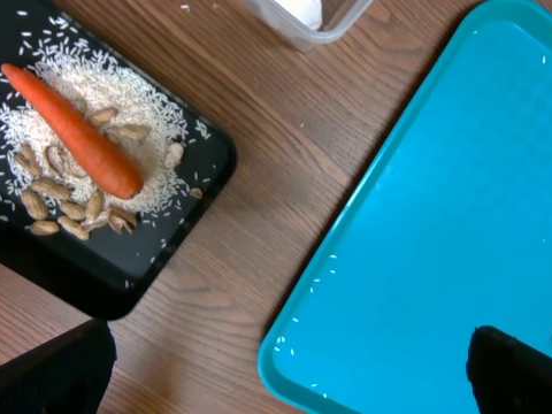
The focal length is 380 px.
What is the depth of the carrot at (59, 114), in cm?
28.8
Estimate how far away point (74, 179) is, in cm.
30.6
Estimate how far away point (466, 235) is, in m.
0.350
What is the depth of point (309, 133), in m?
0.322
